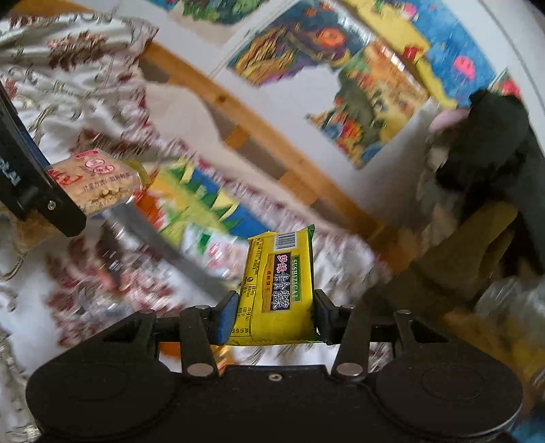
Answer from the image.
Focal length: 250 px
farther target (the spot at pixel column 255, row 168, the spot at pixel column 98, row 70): the spot at pixel column 255, row 168
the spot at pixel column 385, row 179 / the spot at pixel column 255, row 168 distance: 39.6 cm
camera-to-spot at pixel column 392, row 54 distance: 55.9 cm
